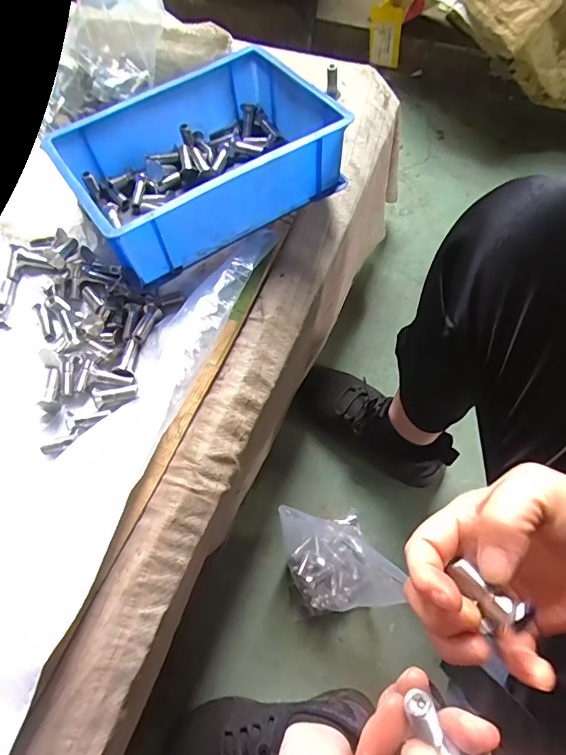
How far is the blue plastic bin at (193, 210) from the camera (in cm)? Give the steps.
Endpoints: (92, 225), (338, 103)
Real size ≈ 25.8 cm
Size in pixels = sqrt((338 - 92)^2 + (225 - 103)^2) = 275 px
Focal length ≈ 450 px
Depth = focal length * real size / size in pixels = 450 * 25.8 / 275 = 42.2 cm
